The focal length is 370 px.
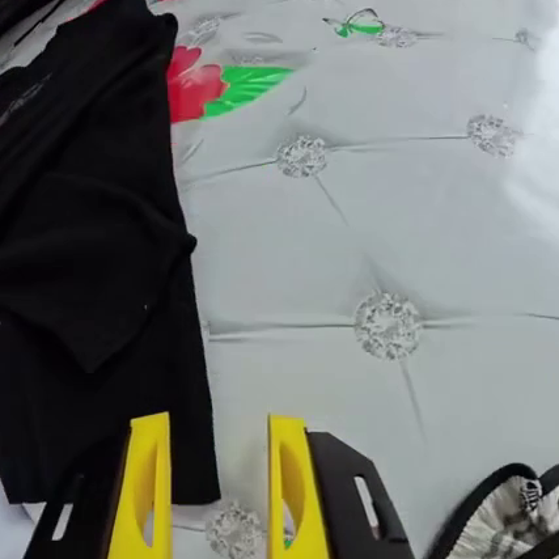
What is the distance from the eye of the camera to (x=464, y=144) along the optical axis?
0.215 meters

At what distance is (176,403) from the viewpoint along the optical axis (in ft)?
0.637

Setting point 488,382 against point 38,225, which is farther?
point 38,225

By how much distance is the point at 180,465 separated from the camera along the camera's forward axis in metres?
0.178

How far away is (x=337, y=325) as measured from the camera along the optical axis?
19.4 centimetres

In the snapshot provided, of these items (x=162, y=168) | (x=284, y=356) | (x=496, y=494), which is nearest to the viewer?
(x=496, y=494)

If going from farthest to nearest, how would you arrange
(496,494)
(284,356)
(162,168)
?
(162,168), (284,356), (496,494)

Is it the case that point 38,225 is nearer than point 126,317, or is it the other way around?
point 126,317

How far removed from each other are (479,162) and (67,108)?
1.222 feet

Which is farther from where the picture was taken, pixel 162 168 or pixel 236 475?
pixel 162 168

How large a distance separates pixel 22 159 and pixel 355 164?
34.9 centimetres

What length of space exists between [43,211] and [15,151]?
0.457 ft

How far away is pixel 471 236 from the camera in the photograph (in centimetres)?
19.3

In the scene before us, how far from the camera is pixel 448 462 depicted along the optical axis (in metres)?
0.153

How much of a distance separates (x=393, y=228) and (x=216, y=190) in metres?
0.115

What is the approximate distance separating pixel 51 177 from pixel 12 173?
0.086 m

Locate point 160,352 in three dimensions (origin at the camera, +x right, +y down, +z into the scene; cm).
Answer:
(-7.1, 4.1, 21.0)

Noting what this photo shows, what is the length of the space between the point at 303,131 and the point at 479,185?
0.112 meters

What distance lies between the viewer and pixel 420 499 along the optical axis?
0.490 ft

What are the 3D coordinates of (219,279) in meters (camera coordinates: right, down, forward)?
(-0.036, -0.001, 0.224)

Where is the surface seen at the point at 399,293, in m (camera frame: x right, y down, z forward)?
(0.062, 0.004, 0.191)

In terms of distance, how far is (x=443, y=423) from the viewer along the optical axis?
16.1 cm

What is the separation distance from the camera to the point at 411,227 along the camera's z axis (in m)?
0.203
